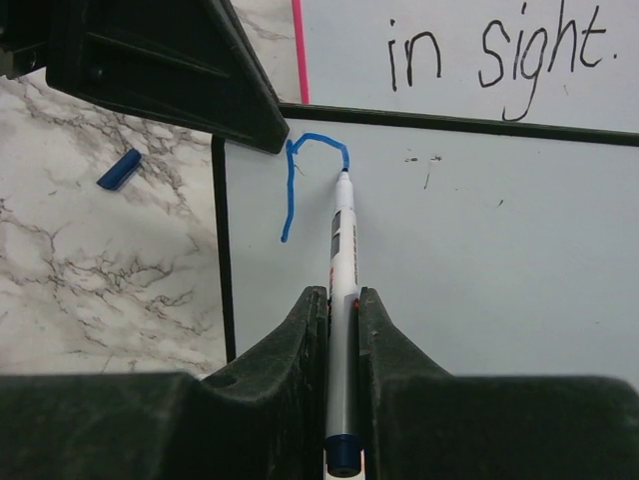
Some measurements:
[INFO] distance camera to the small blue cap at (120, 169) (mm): 376
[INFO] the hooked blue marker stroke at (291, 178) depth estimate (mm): 204
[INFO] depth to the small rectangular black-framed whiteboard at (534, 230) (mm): 218
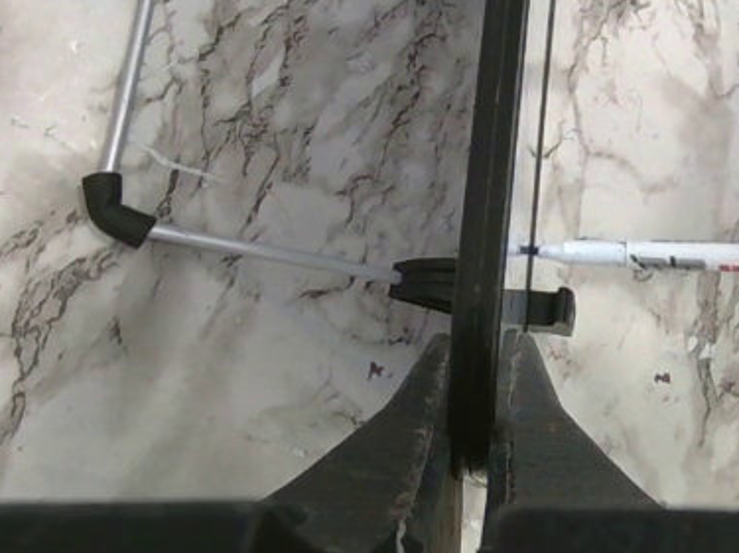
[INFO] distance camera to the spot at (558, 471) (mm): 84
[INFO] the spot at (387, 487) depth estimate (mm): 82
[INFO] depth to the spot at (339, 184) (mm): 309
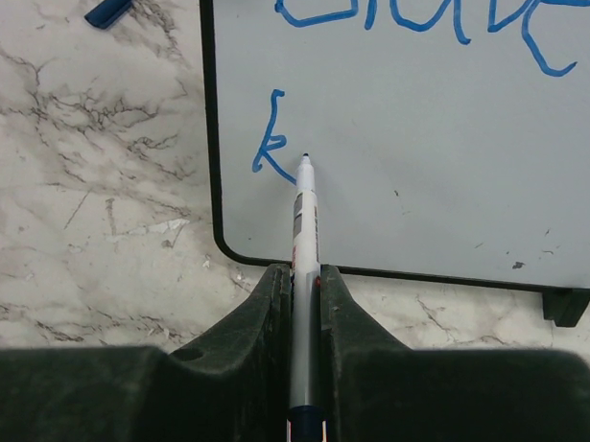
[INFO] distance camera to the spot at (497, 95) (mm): 184
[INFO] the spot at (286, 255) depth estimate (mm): 254
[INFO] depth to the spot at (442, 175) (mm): 211
